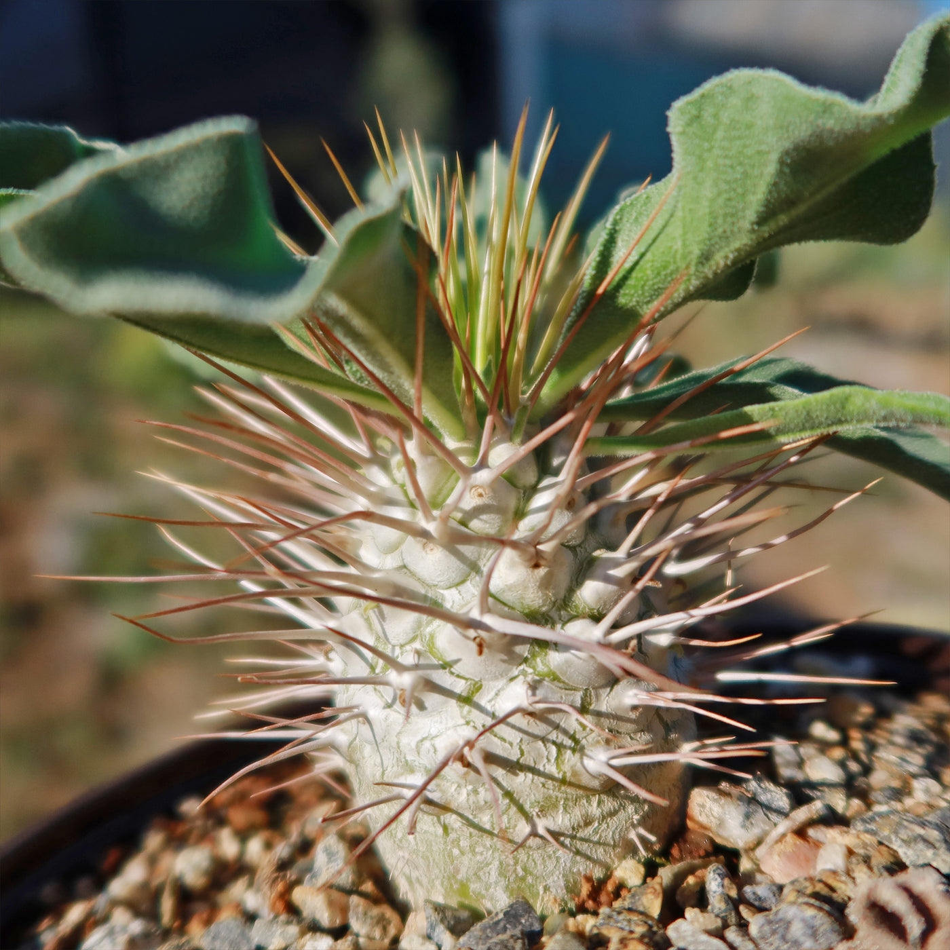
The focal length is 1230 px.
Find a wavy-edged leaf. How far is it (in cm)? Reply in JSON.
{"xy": [258, 353], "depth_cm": 12.4}
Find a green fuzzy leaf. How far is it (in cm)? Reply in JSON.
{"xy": [391, 313], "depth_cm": 11.8}
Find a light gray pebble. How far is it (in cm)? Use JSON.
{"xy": [728, 817], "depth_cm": 14.3}
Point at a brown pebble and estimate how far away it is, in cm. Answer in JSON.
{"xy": [790, 859], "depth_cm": 13.7}
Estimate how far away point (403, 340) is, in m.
0.122
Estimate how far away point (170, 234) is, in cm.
10.2
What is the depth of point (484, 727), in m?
0.131
